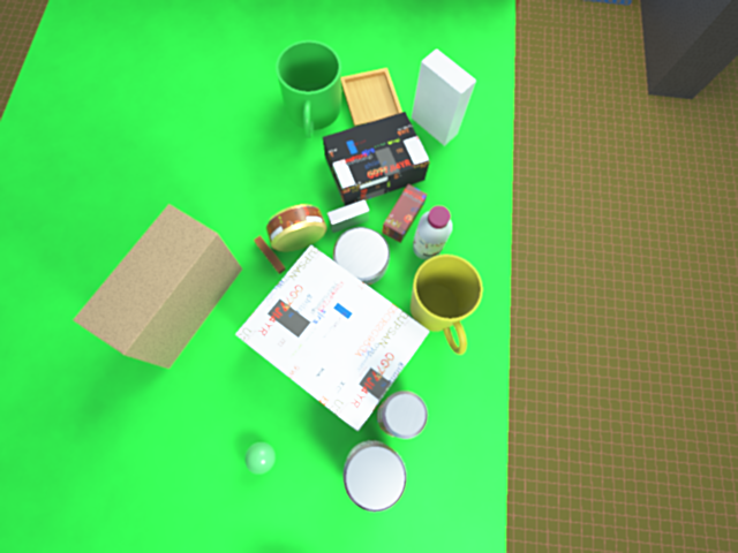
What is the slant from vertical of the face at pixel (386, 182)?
About 1 degree.
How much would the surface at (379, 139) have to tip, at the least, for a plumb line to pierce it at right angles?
About 0 degrees.
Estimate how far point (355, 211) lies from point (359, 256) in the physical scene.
About 7 cm.
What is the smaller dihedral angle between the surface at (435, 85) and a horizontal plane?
About 90 degrees.
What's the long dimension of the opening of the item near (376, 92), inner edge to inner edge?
About 9 cm.
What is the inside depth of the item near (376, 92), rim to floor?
About 1 cm.
